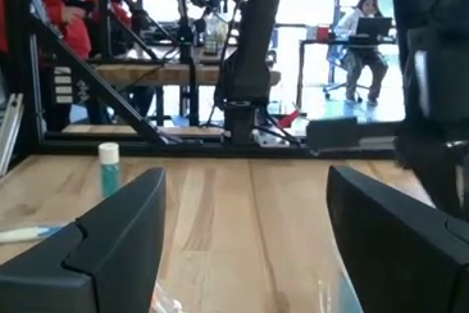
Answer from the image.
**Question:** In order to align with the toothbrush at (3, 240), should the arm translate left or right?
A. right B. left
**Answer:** B

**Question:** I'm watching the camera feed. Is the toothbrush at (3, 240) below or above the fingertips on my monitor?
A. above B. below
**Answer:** B

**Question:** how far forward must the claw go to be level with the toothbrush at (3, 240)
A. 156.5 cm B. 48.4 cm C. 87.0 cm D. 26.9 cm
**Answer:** D

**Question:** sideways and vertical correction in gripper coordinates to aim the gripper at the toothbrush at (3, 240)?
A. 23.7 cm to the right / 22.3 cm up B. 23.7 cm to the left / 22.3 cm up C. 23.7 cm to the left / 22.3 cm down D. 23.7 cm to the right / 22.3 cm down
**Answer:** C

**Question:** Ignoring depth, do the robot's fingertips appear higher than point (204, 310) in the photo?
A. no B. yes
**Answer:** B

